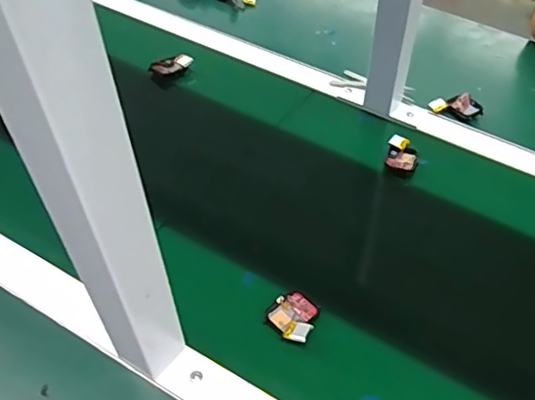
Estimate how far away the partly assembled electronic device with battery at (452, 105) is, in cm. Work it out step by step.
Edge pixels: (433, 113), (480, 104)
Actual span ≈ 6.4 cm
Span in the image = √((480 - 433)² + (113 - 104)²) = 48 px
Focal length ≈ 520 px
Distance = focal length · actual span / span in the image = 520 · 6.4 / 48 = 69.3 cm
